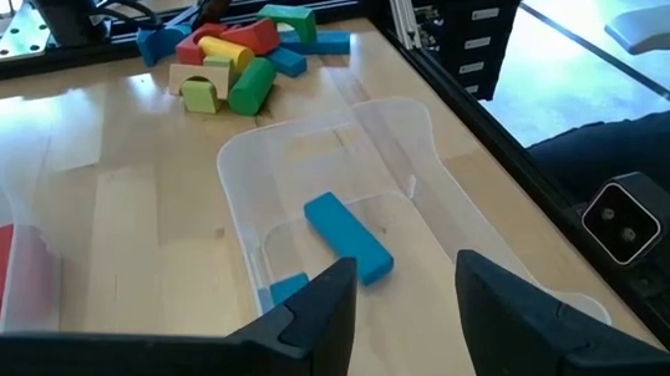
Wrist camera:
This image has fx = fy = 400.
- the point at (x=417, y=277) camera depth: 27.0 centimetres.
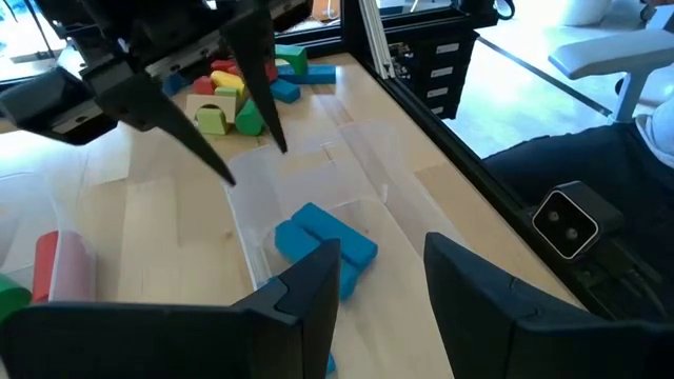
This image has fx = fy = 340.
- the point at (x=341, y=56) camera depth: 54.9 centimetres.
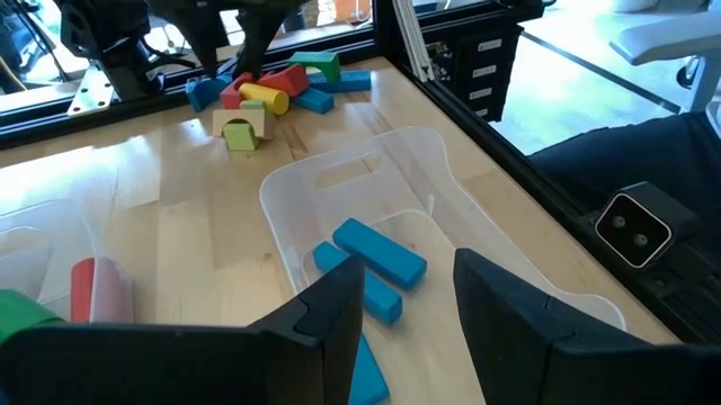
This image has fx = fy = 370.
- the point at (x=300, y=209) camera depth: 34.3 centimetres.
